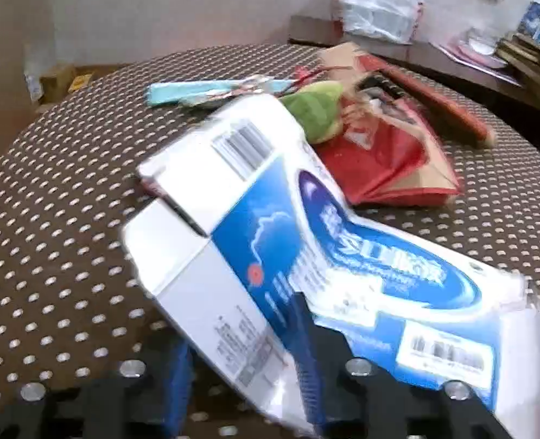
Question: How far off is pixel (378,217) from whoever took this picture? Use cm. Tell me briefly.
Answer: Estimated at 18.1cm.

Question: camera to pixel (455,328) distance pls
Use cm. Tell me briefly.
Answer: Approximately 13.0cm.

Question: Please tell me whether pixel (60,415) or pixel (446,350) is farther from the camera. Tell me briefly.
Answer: I think pixel (446,350).

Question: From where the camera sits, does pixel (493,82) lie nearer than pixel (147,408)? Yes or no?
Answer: No

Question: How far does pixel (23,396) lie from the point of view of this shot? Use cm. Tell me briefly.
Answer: 5.6cm from the camera.

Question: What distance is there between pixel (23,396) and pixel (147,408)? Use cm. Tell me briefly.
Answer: 3.2cm

